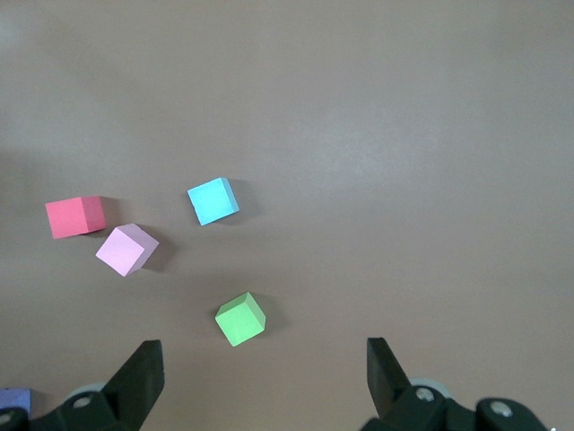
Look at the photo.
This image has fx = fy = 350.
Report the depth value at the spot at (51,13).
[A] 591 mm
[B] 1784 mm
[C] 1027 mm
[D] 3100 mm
[A]
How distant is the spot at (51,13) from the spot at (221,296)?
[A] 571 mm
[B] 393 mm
[A]
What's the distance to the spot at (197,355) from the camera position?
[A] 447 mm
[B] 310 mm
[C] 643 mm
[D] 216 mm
[C]
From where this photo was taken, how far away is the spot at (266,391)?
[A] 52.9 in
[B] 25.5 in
[B]
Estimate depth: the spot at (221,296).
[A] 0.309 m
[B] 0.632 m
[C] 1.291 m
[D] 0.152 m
[B]
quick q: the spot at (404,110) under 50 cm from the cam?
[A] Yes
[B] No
[B]
